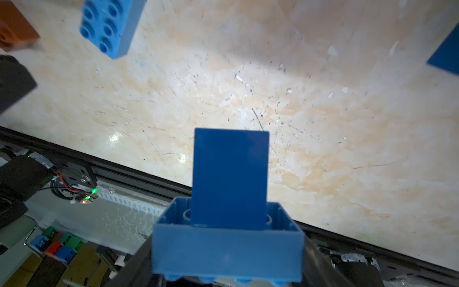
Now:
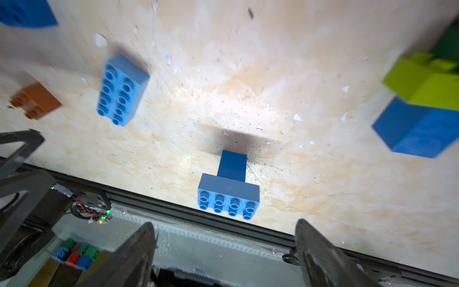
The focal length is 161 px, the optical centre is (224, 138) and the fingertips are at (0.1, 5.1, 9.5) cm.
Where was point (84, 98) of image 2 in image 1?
[67, 26]
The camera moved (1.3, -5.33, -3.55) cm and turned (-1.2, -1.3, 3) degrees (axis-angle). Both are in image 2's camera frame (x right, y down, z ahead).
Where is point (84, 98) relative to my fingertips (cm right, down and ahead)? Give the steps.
Match in image 1: (67, 26)
Lens distortion: small
With the camera's turn undone = (67, 26) rotated by (1.2, 1.3, -3) degrees = (66, 32)
Shift in y = 32 - 98 = -66 px
Pixels from centre = 32 - 138 = -106 px
Depth = (focal length × move down - pixels from centre × move ahead) / shift = (161 × (-5.33) - (-106) × (-3.55)) / (-66) = (-858.13 - 376.3) / (-66) = -1234.43 / (-66) = 18.7 cm
Right of the camera ≈ -16.3 cm
Down from the camera ≈ -4.3 cm
From the fingertips = (right, down, depth) - fingertips = (-16.3, -4.3, 18.7) - (0.1, 5.1, 9.5) = (-16.4, -9.4, 9.2) cm
Between the fingers? no
